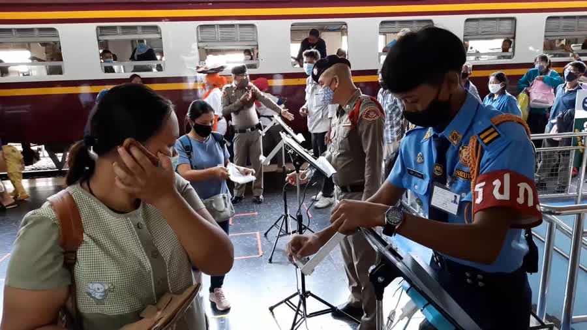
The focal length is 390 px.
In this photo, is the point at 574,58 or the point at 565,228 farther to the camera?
the point at 574,58

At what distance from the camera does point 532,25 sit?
7.07 metres

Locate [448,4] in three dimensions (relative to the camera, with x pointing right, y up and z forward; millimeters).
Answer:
(2682, 2772, 6805)

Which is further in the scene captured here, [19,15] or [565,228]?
[19,15]

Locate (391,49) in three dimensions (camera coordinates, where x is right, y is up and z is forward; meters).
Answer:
(0.32, 0.37, 1.27)

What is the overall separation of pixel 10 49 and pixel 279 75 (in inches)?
167

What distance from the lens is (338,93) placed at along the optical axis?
285 cm

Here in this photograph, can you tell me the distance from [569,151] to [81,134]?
731 centimetres

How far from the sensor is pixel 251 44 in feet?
21.4

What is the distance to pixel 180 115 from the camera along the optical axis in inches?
260

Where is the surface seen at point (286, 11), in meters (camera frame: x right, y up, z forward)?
(-0.11, 2.51, 6.43)

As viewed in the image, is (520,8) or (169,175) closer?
(169,175)

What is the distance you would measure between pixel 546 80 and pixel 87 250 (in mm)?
7164

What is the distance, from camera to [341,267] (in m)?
3.78

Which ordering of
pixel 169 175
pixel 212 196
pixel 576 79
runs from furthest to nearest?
pixel 576 79 > pixel 212 196 > pixel 169 175

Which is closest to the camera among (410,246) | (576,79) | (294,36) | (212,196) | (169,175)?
(169,175)

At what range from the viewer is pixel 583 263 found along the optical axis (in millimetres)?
3615

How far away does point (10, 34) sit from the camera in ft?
19.8

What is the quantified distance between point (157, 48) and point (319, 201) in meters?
3.67

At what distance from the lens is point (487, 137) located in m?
1.22

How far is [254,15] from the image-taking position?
6.39m

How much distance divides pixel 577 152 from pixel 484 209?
16.4ft

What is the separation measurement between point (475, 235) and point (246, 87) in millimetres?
4733
